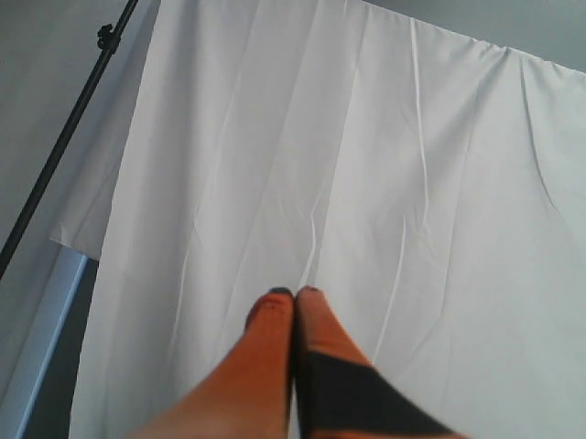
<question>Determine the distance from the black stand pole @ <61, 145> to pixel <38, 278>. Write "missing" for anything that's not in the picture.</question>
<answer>Roughly 18.2in</answer>
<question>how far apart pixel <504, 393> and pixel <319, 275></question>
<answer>Roughly 15.5in</answer>
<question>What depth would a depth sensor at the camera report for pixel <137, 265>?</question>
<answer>Roughly 33.2in</answer>
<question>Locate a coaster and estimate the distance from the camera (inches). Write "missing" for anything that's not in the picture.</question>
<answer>missing</answer>
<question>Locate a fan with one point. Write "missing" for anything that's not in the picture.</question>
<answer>missing</answer>
